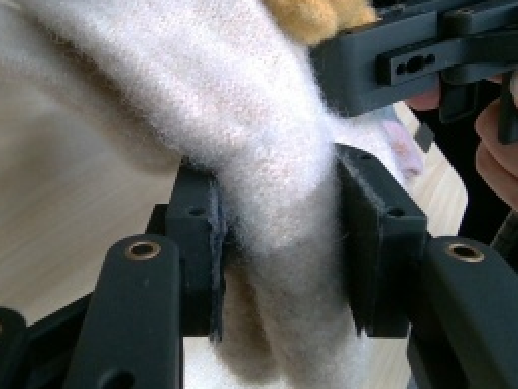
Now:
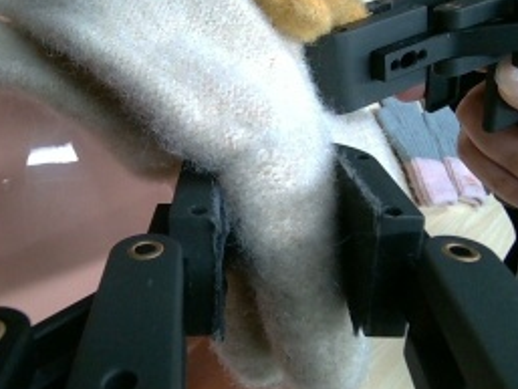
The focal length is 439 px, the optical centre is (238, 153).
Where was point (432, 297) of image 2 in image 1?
on the gripper
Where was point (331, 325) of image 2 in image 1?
moved
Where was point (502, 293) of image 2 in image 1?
on the gripper
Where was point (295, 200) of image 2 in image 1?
moved
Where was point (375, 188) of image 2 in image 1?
on the gripper
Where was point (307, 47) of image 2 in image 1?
moved
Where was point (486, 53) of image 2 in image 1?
moved
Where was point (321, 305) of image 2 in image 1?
moved
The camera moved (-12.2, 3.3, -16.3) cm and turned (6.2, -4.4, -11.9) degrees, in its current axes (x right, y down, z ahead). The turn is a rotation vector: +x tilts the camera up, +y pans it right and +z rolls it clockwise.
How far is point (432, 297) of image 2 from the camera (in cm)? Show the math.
In image 1: it moves with the camera, so can't triangulate
Depth by eye ~ 6.1 cm
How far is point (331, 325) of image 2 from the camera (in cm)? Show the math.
In image 1: it moved, so can't triangulate
Depth by eye ~ 9.0 cm
